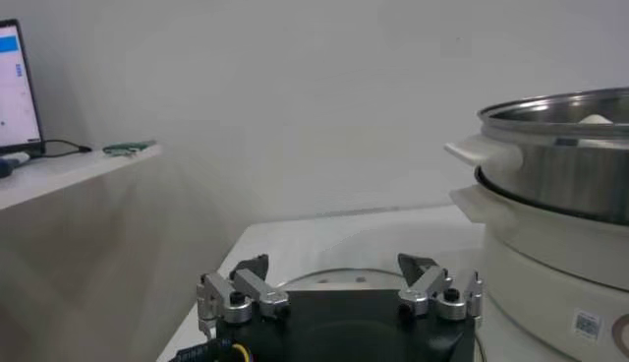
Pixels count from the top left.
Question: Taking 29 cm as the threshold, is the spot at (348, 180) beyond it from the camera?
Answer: yes

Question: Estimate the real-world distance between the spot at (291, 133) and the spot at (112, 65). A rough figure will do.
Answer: about 39 cm

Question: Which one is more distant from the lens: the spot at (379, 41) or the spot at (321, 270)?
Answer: the spot at (379, 41)

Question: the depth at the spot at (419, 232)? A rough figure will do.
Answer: about 58 cm

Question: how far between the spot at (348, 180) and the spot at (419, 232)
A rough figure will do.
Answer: about 18 cm

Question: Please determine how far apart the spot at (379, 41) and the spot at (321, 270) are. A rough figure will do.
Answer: about 42 cm

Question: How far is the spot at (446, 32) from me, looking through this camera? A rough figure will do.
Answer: about 58 cm

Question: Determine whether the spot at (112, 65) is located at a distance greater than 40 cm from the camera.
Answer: yes

